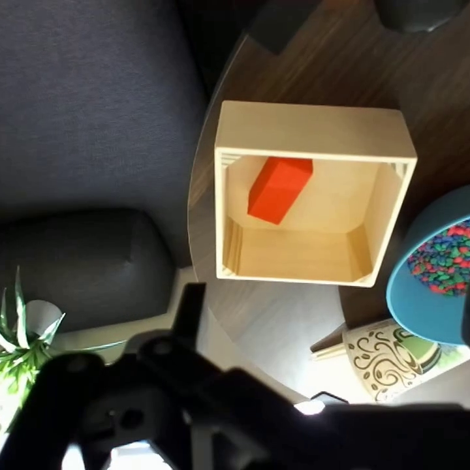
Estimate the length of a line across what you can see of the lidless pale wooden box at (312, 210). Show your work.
True size ~ 14.2 cm
Opposite edges: (309, 282), (318, 105)
Size in the image = sqrt((318 - 309)**2 + (282 - 105)**2) = 177 px
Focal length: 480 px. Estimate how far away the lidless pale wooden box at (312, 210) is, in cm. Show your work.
Distance = focal length * true size / size in the image = 480 * 14.2 / 177 = 38.5 cm
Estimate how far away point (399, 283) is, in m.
0.426
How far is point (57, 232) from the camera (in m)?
1.276
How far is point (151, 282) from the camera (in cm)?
130.5
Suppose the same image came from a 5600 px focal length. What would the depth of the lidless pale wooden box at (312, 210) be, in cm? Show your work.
Distance = focal length * true size / size in the image = 5600 * 14.2 / 177 = 449.3 cm
